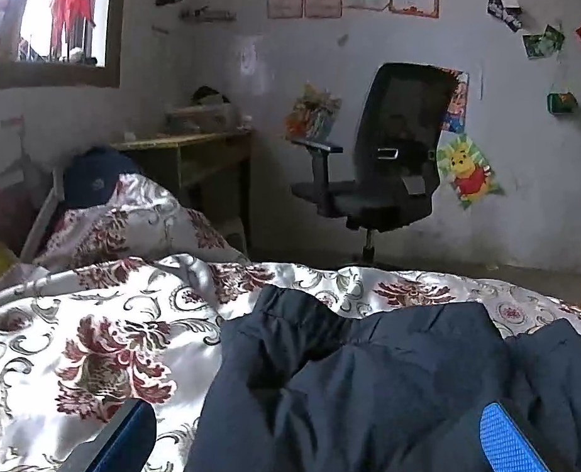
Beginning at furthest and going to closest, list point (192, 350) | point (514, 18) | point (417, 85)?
point (514, 18)
point (417, 85)
point (192, 350)

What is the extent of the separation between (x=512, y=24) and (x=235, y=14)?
1528 millimetres

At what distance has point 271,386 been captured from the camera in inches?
12.10

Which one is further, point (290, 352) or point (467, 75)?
point (467, 75)

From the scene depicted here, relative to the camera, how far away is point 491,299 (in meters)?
0.646

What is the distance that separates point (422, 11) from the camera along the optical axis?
1.743m

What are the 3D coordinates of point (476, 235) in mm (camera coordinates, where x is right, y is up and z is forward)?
(1078, 28, 2052)

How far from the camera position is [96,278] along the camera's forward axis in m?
0.548

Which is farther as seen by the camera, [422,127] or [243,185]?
[243,185]

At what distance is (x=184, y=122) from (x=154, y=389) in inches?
61.32

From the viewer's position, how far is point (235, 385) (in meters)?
0.294

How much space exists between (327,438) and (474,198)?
2046 millimetres

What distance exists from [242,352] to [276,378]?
0.039 meters

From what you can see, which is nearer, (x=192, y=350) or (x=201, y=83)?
(x=192, y=350)

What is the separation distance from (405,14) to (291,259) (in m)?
1.506

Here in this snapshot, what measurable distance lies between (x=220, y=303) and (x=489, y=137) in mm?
1845

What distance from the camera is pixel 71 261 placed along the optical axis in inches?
26.87

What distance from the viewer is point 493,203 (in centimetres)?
198.2

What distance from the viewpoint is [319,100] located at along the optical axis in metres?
1.982

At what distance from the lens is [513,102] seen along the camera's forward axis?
1.805 metres

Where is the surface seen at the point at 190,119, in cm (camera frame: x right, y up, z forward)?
(-47.2, 56.4, 173.3)

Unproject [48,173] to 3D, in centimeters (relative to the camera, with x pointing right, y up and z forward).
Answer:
(-70.5, 20.7, 95.9)

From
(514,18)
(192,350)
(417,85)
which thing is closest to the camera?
(192,350)
